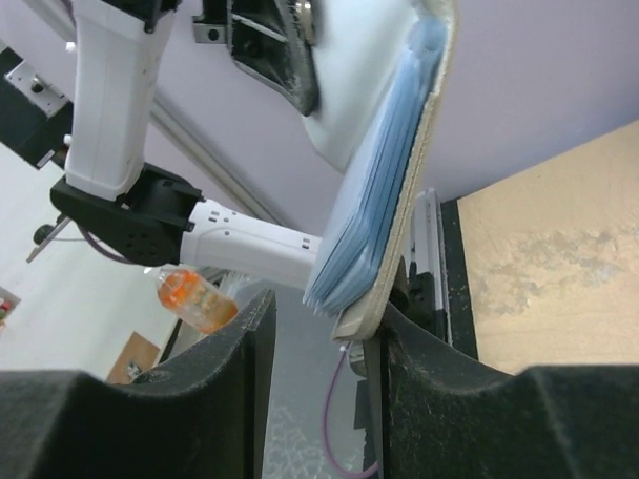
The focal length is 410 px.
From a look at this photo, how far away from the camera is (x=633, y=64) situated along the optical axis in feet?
1.778

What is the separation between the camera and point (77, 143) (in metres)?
0.362

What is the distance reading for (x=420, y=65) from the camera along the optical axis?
0.106 meters

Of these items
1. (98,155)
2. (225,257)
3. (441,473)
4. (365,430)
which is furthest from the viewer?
(365,430)

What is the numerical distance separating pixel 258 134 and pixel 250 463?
662mm

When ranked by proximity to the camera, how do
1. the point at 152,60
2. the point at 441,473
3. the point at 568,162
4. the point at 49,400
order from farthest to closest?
the point at 568,162, the point at 152,60, the point at 441,473, the point at 49,400

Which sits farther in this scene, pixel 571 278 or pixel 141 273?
pixel 141 273

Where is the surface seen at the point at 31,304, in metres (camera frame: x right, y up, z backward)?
(-1.653, -0.370, -2.330)

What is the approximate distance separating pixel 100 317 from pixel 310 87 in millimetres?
2809

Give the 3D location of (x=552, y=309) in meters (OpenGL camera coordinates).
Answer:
(0.262, -0.079, -0.458)

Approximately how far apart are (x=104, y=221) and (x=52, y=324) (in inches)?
95.90

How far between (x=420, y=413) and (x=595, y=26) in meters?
0.646

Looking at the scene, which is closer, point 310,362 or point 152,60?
point 152,60

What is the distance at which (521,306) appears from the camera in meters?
0.485

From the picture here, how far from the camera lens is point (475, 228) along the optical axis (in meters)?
0.621

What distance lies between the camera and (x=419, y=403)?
6.1 cm

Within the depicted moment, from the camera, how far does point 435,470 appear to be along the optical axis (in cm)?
6.3

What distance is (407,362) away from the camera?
0.259 feet

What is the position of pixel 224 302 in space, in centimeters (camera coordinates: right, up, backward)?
(-20.0, -13.2, -86.5)

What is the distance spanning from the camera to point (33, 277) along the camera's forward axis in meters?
2.375

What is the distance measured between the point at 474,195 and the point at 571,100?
0.188 m

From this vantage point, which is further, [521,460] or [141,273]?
[141,273]

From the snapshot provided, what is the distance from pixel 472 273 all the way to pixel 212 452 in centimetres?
55.3
